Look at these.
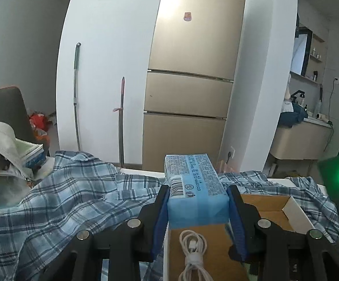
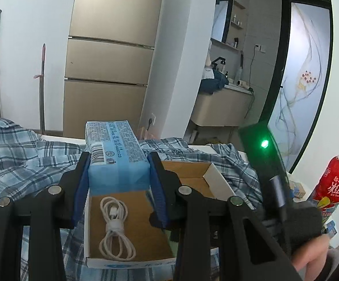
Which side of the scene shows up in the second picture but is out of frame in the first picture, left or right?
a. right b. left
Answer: a.
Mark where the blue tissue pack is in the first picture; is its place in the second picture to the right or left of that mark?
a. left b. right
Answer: a.
